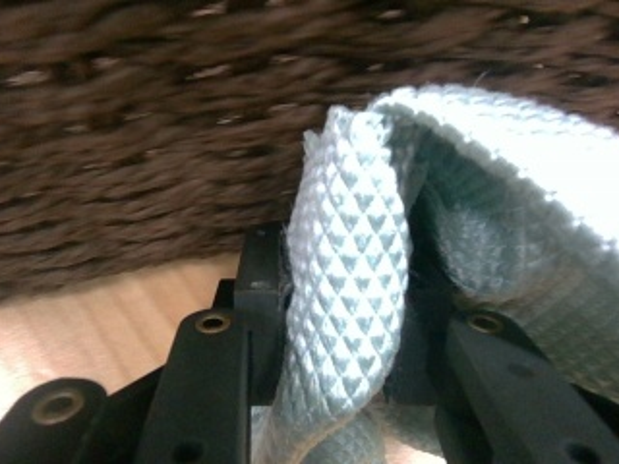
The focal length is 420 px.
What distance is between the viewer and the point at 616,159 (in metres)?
0.066

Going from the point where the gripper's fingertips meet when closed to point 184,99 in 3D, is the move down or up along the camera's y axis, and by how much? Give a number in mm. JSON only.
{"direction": "up", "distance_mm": 31}

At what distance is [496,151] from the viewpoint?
0.062 metres

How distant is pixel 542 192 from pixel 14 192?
0.320 feet

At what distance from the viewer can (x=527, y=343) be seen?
6.8cm

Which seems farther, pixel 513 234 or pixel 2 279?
pixel 2 279

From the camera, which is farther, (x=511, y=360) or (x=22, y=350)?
(x=22, y=350)

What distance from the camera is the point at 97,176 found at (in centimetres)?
8.8

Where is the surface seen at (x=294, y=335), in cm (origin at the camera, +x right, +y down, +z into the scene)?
(-0.3, 1.8, 7.3)

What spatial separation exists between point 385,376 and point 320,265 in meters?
0.022

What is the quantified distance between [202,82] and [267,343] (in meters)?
0.048

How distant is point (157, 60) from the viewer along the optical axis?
2.68 inches

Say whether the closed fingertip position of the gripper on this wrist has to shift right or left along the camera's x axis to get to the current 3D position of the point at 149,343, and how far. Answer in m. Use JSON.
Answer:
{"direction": "left", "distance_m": 0.050}

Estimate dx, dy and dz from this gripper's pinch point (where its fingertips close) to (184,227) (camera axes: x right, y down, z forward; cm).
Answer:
(-3.8, -0.8, 0.5)

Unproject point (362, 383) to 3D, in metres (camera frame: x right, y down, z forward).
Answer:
(0.008, 0.025, 0.068)

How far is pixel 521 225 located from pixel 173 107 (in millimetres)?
65

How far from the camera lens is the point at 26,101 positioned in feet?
0.217

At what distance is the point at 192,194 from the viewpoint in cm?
10.4

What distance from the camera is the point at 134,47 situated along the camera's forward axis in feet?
0.211

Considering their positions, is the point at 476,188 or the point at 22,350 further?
the point at 22,350

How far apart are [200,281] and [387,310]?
0.076m

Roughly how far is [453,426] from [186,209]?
0.258ft

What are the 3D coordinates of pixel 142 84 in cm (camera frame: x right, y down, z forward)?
(-2.9, -2.6, 7.1)

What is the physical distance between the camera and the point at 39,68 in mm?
62

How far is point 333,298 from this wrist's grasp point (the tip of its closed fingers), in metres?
0.044
